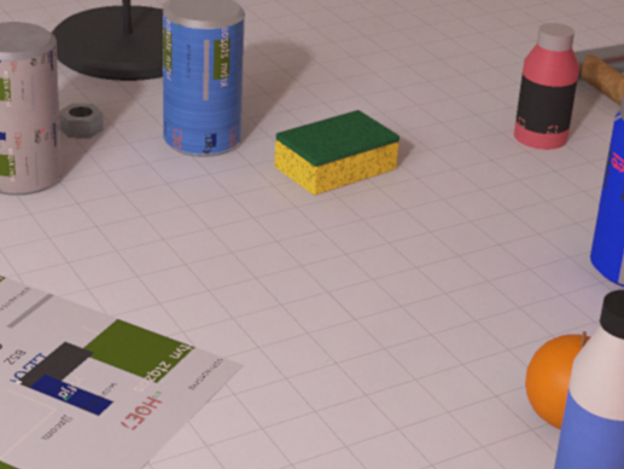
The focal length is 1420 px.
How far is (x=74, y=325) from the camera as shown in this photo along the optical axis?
3.188 ft

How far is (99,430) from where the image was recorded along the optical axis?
0.878m

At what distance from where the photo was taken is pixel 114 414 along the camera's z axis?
2.930ft

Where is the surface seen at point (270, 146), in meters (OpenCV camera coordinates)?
(-0.035, -0.075, 1.210)

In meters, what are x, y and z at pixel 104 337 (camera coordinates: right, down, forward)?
(-0.140, 0.070, 0.962)

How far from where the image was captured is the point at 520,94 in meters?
1.227

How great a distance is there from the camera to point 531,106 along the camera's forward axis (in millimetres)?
1217

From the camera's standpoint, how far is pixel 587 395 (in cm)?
77.6

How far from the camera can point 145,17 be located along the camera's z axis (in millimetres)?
1387

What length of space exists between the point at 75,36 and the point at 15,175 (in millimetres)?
274

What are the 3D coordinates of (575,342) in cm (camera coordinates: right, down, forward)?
(16.4, 6.7, 88.5)

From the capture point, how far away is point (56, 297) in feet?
3.277

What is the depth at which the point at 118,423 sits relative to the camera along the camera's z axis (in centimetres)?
88.5
